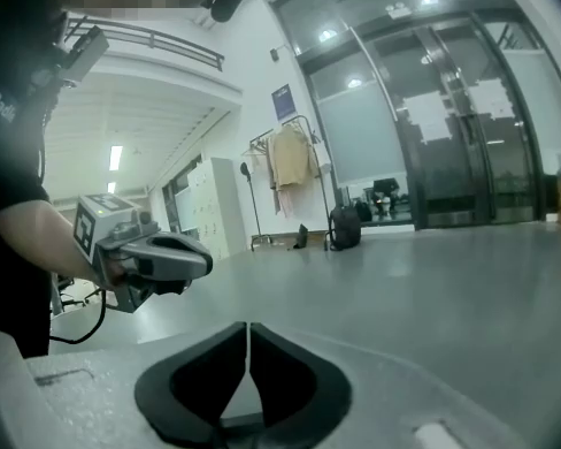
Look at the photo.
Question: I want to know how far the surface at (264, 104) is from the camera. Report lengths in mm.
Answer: The surface at (264, 104) sits about 2380 millimeters away.

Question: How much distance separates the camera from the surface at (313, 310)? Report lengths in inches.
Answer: 30.2 inches from the camera.

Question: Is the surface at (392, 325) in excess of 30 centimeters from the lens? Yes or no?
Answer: yes

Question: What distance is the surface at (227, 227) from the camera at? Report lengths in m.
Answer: 2.809 meters from the camera.

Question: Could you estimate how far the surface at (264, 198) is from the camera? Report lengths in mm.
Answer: 2699 millimeters from the camera.

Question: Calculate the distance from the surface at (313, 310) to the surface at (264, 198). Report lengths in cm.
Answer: They're about 213.0 centimeters apart.

